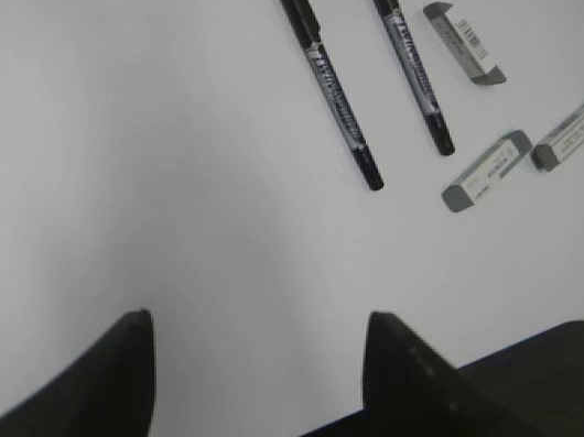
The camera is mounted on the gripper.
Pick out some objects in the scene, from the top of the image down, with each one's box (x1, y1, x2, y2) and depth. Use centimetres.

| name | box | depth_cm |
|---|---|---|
| small rectangular eraser | [424, 2, 506, 85] | 32.0 |
| small rectangular eraser | [442, 131, 532, 212] | 32.7 |

